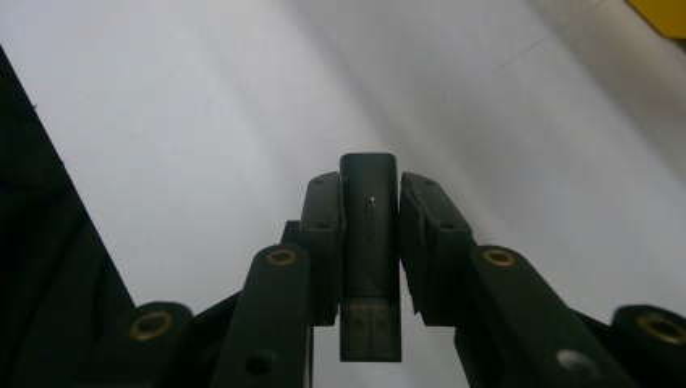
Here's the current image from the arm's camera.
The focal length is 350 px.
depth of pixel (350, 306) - 3.5 inches
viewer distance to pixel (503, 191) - 6.6 inches
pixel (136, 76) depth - 7.4 inches
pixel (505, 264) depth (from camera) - 2.7 inches
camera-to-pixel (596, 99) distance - 6.8 inches
